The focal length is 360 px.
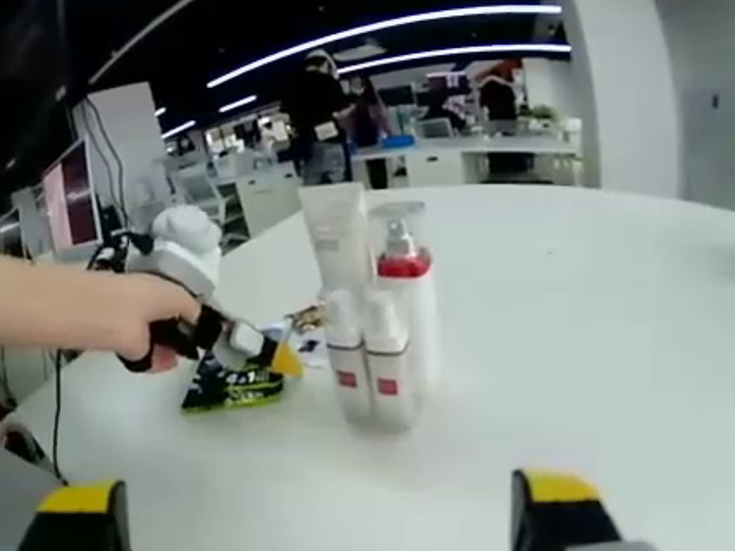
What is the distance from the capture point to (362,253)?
277 millimetres

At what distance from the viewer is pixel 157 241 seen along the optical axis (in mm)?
269

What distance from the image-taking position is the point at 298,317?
0.48 metres

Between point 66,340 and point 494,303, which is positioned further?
point 494,303

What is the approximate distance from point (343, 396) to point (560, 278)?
0.36 m

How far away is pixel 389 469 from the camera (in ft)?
0.79

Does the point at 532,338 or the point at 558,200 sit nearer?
the point at 532,338

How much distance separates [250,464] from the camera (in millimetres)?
256

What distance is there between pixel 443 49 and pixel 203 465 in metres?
5.72

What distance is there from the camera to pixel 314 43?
3.97 meters

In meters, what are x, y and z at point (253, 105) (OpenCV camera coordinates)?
(-1.497, -2.431, 4.507)

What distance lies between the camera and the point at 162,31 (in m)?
2.79

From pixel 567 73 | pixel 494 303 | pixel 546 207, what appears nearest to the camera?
pixel 494 303

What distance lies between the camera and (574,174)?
8.559ft

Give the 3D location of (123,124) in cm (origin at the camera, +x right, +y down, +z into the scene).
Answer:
(-297.1, -204.4, 352.6)

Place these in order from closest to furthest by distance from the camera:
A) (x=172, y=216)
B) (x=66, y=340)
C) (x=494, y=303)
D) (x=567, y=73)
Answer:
(x=66, y=340)
(x=172, y=216)
(x=494, y=303)
(x=567, y=73)

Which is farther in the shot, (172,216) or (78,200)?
(78,200)

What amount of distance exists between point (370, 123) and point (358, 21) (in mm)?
2008

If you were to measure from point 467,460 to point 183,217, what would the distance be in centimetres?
29.9

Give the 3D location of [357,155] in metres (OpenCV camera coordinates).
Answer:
(-0.059, -0.902, 2.620)

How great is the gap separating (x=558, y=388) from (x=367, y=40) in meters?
5.70

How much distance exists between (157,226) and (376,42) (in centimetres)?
563.9

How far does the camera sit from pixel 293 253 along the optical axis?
28.94 inches
